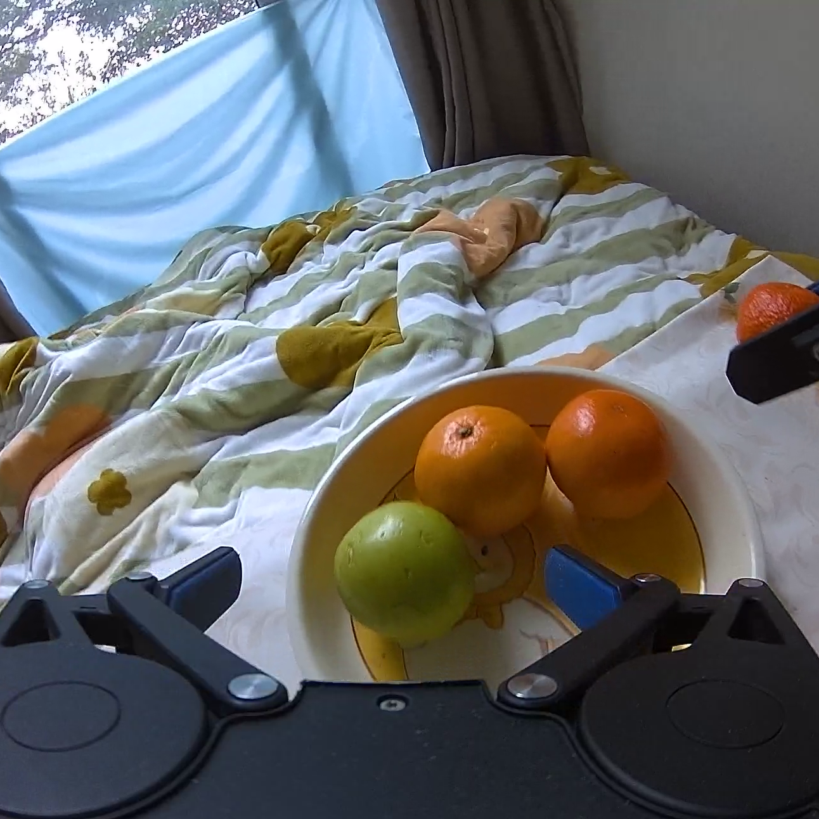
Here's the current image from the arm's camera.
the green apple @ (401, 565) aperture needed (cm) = 5.4
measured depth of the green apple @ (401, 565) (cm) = 16.4
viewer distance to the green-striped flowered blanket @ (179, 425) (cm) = 59.2
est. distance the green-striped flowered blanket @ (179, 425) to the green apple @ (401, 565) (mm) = 521
